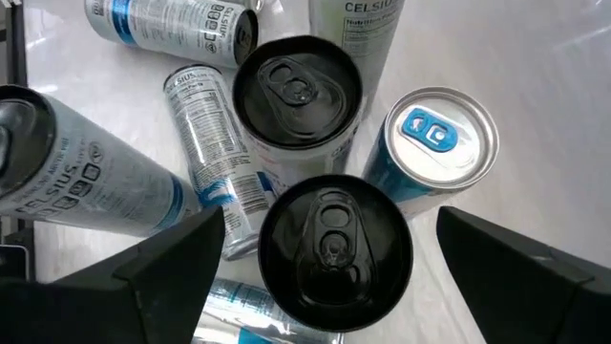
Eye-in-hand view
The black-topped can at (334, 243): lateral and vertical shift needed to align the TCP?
Right 0 mm, down 7 mm.
